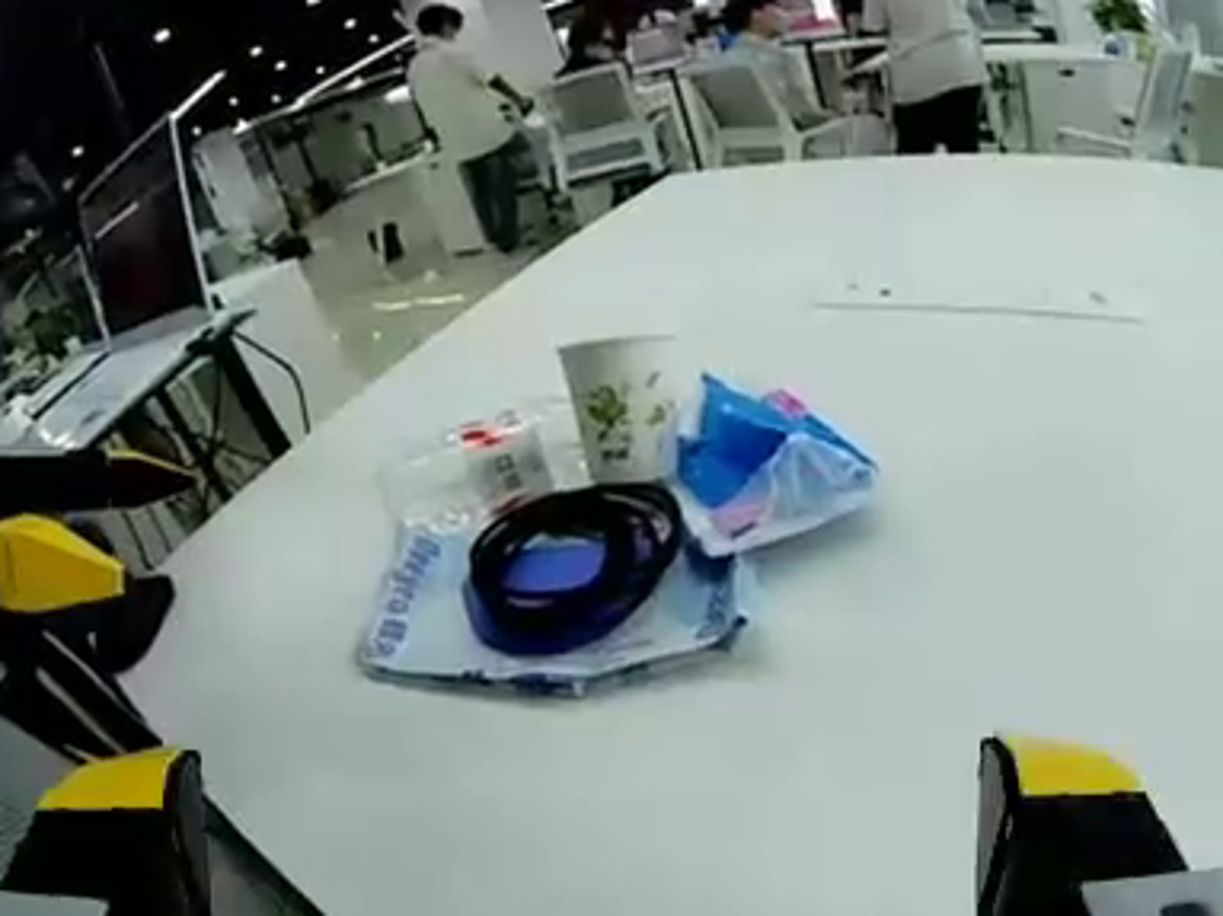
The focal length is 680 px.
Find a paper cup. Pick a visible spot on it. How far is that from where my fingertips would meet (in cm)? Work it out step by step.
Where the fingertips would meet: at (637, 745), depth ~ 12.8 cm
Paper cup: at (624, 384), depth ~ 36.0 cm
Ahead = object depth - fingertip depth = 36.0 - 12.8 = 23.2 cm
Right of the fingertips ~ 1.2 cm
Down from the fingertips ~ -10.1 cm
Distance = sqrt(ahead**2 + right**2 + down**2) = sqrt(23.2**2 + 1.2**2 + (-10.1)**2) = 25.3 cm
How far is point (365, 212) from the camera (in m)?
4.955
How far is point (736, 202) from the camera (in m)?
0.892
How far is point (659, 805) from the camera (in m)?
0.238
